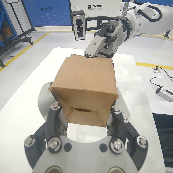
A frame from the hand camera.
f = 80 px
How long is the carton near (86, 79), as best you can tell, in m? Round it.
0.11 meters

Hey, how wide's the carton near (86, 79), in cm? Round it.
8 centimeters

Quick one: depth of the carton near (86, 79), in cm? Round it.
11 centimeters

